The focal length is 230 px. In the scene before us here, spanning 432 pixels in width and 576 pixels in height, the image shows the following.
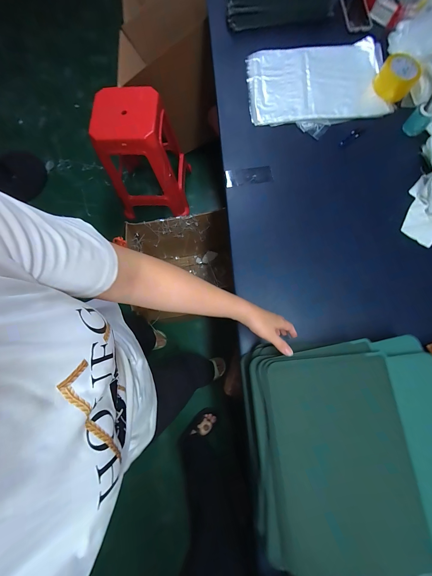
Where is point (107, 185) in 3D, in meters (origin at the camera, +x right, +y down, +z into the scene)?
(-0.734, -0.692, 1.573)

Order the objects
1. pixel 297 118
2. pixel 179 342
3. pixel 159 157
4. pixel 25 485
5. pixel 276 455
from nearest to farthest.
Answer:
pixel 25 485 → pixel 276 455 → pixel 297 118 → pixel 159 157 → pixel 179 342

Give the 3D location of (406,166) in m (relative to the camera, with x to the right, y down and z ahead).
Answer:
(0.554, -0.352, 0.676)

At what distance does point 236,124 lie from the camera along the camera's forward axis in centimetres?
75.0

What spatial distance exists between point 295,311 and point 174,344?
86.7 cm

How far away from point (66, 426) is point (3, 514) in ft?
0.19

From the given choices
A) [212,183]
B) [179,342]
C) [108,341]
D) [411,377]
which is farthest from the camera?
[212,183]

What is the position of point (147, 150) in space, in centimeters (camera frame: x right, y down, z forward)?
(-31.5, -63.2, 106.9)

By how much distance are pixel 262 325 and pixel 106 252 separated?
0.29 meters

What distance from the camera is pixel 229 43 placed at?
0.90 m

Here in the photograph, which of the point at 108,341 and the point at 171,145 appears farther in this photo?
the point at 171,145

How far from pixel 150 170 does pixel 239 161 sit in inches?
42.88

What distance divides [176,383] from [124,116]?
1.31m

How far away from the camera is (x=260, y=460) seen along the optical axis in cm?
48.0

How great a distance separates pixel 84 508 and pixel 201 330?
121.9 centimetres

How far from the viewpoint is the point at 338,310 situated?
71.0 centimetres

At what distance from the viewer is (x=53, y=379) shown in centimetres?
19.5

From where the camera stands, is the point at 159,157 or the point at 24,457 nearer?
the point at 24,457

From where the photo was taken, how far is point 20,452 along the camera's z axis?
166mm

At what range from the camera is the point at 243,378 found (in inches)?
21.16

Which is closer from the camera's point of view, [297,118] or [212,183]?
[297,118]

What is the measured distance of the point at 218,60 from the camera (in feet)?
2.99

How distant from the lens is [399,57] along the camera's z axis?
2.493 ft
